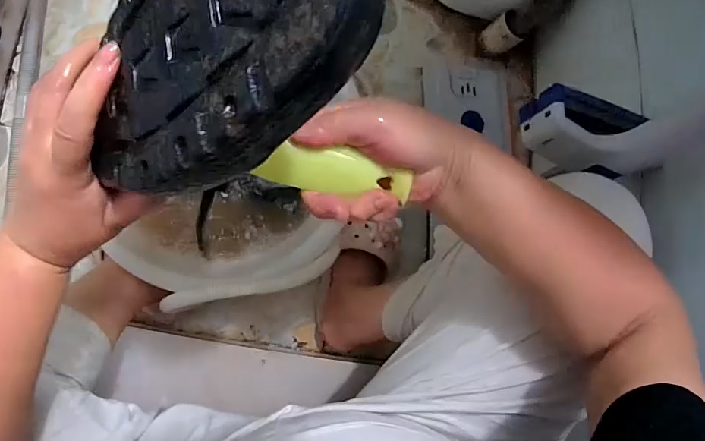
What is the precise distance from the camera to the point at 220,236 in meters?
0.577

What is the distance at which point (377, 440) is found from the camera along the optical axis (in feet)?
1.058

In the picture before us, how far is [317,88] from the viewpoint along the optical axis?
0.468 ft

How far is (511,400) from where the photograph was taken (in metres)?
0.339

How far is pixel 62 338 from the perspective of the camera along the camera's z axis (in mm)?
332

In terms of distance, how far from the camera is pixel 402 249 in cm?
66.1

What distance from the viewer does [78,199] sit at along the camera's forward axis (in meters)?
0.200

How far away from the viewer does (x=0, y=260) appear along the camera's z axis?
0.683 feet

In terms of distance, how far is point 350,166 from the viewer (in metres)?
0.283

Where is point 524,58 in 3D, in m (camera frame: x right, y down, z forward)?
(0.298, -0.265, 0.708)

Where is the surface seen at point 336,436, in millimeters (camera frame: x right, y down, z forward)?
(-6, 159, 321)

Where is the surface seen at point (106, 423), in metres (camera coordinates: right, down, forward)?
(-0.193, 0.167, 0.314)
